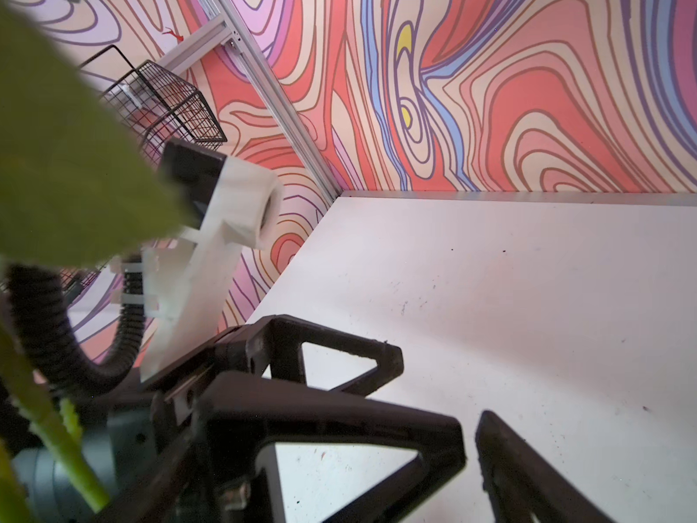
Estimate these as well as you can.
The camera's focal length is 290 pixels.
the surface at (x=236, y=500) depth	81 mm.
the surface at (x=231, y=113) z distance from camera	554 mm.
farther target (the surface at (x=316, y=123), the surface at (x=425, y=308))	The surface at (x=316, y=123).
viewer distance to the surface at (x=264, y=83)	581 mm.
depth of the surface at (x=86, y=42)	402 mm.
real distance the surface at (x=236, y=500) to the surface at (x=86, y=42)	579 mm.
sensor-to-surface at (x=387, y=66) distance	462 mm.
